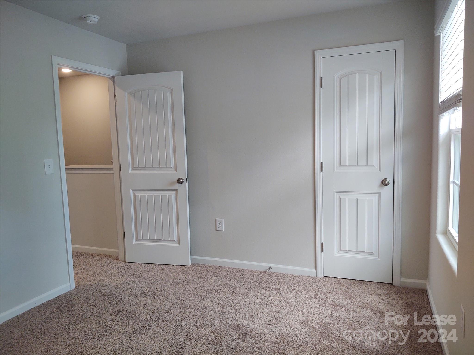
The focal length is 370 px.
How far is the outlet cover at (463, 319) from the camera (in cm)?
173.2
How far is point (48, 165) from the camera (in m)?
3.175
